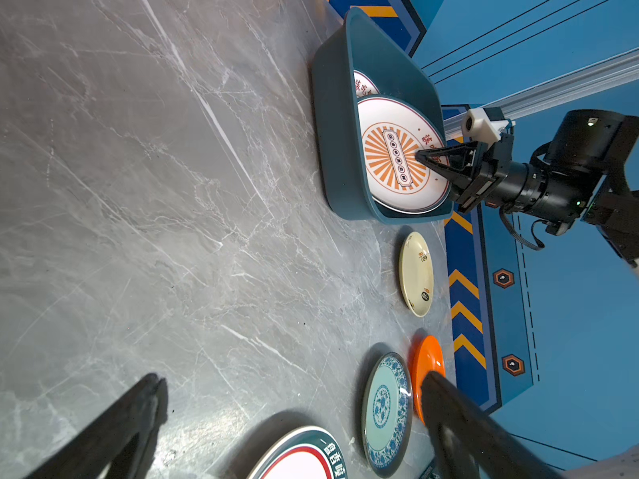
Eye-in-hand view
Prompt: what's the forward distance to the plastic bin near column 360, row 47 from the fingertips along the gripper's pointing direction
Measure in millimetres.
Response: 386mm

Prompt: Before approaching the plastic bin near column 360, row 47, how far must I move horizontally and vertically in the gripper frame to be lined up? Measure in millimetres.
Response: 100mm right / 139mm up

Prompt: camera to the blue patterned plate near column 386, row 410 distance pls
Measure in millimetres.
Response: 413mm

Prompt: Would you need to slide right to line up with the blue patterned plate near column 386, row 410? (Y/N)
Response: Y

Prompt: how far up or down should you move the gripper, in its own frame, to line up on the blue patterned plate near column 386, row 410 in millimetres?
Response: 323mm down

